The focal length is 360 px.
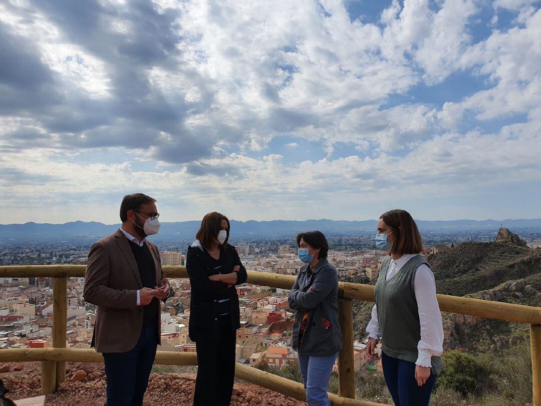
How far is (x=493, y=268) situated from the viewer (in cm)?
1565

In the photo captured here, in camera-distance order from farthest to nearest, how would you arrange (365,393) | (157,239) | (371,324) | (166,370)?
(157,239) > (166,370) > (365,393) > (371,324)

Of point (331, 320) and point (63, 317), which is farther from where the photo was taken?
point (63, 317)

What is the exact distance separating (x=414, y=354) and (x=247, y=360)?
6.40 ft

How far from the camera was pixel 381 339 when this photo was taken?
8.11 ft

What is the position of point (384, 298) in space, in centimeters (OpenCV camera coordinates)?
(75, 63, 238)

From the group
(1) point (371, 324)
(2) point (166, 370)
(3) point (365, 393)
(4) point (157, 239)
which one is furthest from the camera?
(4) point (157, 239)

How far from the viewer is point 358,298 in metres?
2.83

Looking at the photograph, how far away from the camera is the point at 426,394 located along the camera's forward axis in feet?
7.17

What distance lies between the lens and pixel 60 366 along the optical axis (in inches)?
147

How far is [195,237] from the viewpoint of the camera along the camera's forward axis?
9.73 ft

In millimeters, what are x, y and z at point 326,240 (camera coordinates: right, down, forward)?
(452, 303, 2910)

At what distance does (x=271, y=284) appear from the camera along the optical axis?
3254 millimetres

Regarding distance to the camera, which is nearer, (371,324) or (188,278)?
(371,324)

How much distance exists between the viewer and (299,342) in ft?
9.16

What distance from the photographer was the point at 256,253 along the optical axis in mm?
12023

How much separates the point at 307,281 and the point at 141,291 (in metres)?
1.23

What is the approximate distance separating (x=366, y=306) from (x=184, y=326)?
2.83 metres

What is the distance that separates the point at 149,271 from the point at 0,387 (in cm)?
125

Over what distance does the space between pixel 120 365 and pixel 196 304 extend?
2.18ft

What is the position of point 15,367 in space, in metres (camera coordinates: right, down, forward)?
(-2.91, 1.87, 4.13)

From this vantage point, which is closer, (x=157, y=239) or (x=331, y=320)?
(x=331, y=320)

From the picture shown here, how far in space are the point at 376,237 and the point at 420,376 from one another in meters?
0.90
